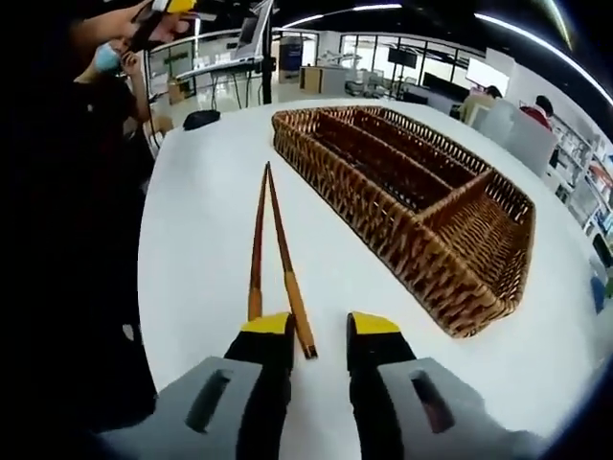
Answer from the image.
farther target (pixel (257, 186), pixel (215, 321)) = pixel (257, 186)
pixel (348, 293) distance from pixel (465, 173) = 216 millimeters
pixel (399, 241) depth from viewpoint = 135 millimeters
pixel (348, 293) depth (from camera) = 139 millimeters
